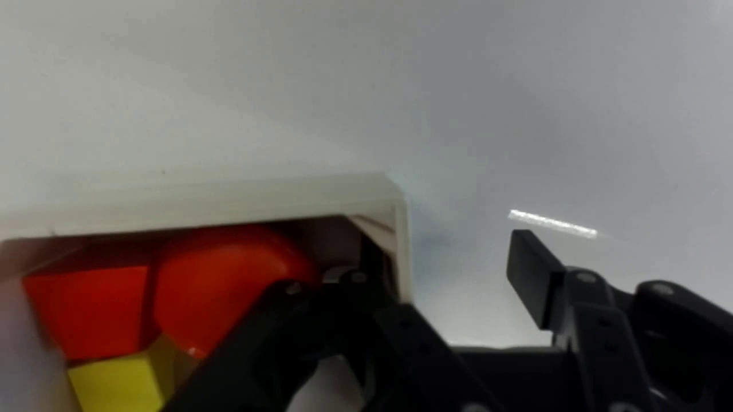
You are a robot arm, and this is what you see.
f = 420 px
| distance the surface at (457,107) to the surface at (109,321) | 6 inches |
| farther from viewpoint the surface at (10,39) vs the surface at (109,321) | The surface at (10,39) |
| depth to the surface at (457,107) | 7 inches |
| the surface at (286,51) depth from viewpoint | 7 inches |
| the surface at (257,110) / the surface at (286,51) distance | 1 inch |
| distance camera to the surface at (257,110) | 7 inches |
